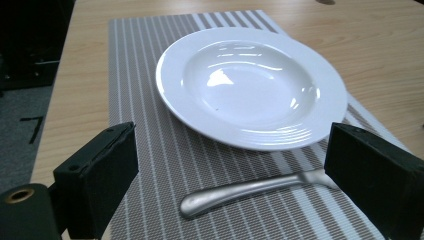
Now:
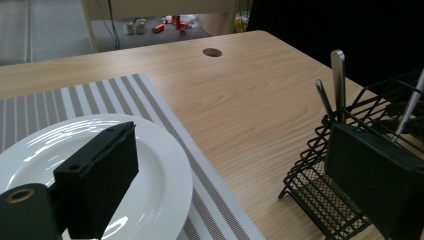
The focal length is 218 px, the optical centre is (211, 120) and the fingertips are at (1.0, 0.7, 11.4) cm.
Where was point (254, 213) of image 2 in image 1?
[397, 132]
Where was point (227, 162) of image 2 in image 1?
[359, 89]
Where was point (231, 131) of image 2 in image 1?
[359, 66]
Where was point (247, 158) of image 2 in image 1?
[380, 89]
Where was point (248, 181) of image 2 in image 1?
[385, 107]
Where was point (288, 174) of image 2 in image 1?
out of view
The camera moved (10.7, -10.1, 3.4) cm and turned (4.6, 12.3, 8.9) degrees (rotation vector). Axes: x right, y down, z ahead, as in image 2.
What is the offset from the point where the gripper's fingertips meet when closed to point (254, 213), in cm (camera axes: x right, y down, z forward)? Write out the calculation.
Same point in image 1: (397, 132)
Lens distortion: small
Corrected for the turn = (397, 132) rotated by (-4.6, -12.3, -8.9) degrees = (329, 125)
Parallax in y = 125 - 213 = -88 px
Pixels from centre = 125 - 120 = 5 px
Depth = (focal length * move down - pixels from centre * move ahead) / parallax = (218 * (-10.1) - 5 * 3.4) / (-88) = (-2201.8 - 17) / (-88) = -2218.8 / (-88) = 25.2 cm
Right of the camera ≈ 4.9 cm
Down from the camera ≈ 10.9 cm
From the fingertips = (right, down, depth) - fingertips = (4.9, 10.9, 25.2) - (1.0, 0.7, 11.4) = (3.9, 10.2, 13.8) cm
If I closed now, would that point be between the fingertips? no
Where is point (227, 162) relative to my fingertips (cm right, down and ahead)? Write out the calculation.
Same point in image 1: (359, 89)
Lens distortion: small
Corrected for the turn = (359, 89) rotated by (-4.6, -12.3, -8.9) degrees = (293, 93)
Parallax in y = 93 - 162 = -69 px
Pixels from centre = 93 - 120 = -27 px
Depth = (focal length * move down - pixels from centre * move ahead) / parallax = (218 * (-10.1) - (-27) * 3.4) / (-69) = (-2201.8 - (-91.8)) / (-69) = -2110 / (-69) = 30.6 cm
Right of the camera = (x - centre x) * depth / focal length = (227 - 211) * 30.6 / 218 = 2.2 cm
Down from the camera = (y - centre y) * depth / focal length = (162 - 120) * 30.6 / 218 = 5.9 cm
From the fingertips = (right, down, depth) - fingertips = (2.2, 5.9, 30.6) - (1.0, 0.7, 11.4) = (1.2, 5.2, 19.2) cm
If I closed now, would that point be between the fingertips? no
